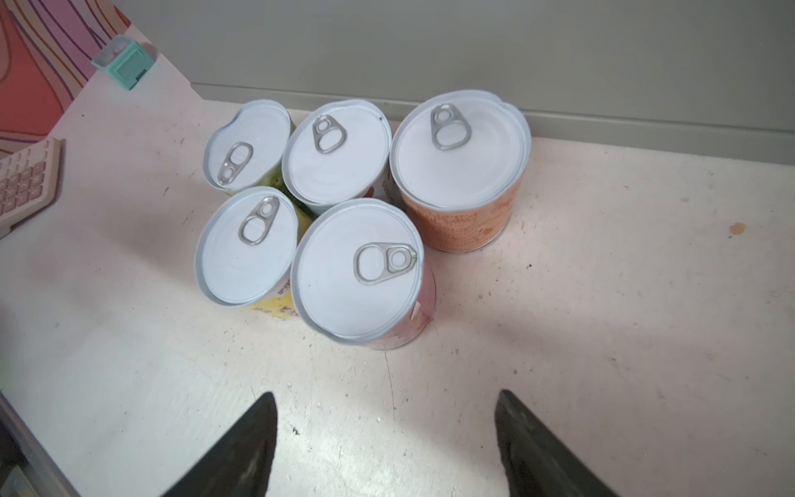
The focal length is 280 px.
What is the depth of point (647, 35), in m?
0.134
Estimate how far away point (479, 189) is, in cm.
14.3
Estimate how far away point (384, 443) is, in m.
0.171
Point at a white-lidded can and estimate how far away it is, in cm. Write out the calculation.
Position in the image: (362, 275)
Edges: (363, 199), (363, 344)
Span in pixels = 344 − 199 = 145 px
True span ≈ 7.4 cm
Distance = focal length × true span / span in pixels = 280 × 7.4 / 145 = 14.3 cm
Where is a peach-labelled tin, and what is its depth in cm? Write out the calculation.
Position in the image: (459, 156)
Edges: (392, 148), (518, 188)
Span in pixels = √((518 − 392)² + (188 − 148)²) = 132 px
True span ≈ 7.3 cm
Distance = focal length × true span / span in pixels = 280 × 7.3 / 132 = 15.5 cm
